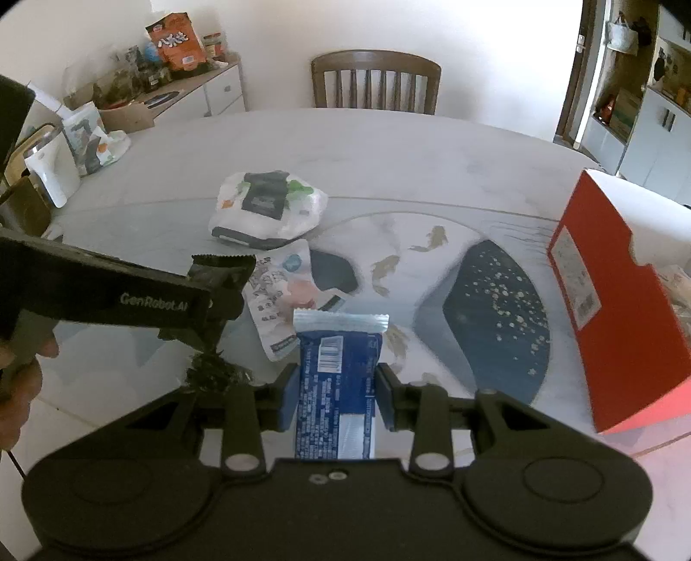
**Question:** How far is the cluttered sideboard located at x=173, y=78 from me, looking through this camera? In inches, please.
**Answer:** 31.8 inches

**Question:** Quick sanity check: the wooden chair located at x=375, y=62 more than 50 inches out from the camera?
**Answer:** no

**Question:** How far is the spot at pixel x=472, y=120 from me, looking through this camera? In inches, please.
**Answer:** 41.5 inches

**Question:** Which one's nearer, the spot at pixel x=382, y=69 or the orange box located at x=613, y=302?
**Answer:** the orange box located at x=613, y=302

